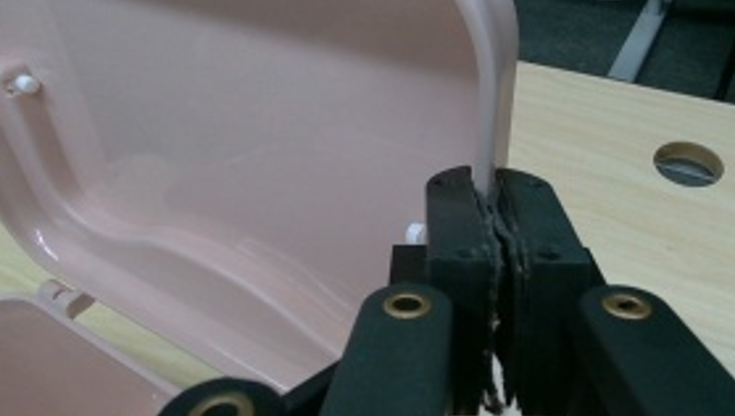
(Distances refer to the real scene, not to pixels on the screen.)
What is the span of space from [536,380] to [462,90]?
0.060 metres

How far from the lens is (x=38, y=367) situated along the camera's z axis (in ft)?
0.900

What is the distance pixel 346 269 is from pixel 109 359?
0.121 metres

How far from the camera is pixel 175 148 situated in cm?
20.3

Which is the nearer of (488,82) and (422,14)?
(488,82)

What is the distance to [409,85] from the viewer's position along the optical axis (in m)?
0.125

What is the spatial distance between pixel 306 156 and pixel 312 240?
2.9 cm

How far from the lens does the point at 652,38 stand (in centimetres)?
147.0

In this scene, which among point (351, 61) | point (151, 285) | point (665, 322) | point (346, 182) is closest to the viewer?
point (665, 322)

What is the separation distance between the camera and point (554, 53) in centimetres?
154.2

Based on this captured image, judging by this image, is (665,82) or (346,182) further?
(665,82)

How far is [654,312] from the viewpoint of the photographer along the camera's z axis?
0.066 metres

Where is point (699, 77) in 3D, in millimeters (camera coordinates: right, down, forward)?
(858, -336, 1374)

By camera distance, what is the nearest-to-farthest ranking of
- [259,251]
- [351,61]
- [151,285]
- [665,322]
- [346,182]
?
[665,322]
[351,61]
[346,182]
[259,251]
[151,285]

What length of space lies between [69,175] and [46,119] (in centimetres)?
2.4

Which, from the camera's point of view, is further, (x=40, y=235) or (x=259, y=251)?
(x=40, y=235)

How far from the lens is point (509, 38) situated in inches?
3.60

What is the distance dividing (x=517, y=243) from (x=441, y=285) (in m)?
0.014

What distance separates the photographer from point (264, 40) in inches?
6.16

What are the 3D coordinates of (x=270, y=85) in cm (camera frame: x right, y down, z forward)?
(-2.7, -3.5, 16.5)

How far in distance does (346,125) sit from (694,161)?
1.209 feet

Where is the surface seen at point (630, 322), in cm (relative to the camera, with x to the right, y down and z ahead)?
(3.1, 1.3, 6.4)

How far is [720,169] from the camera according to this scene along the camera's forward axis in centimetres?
39.7
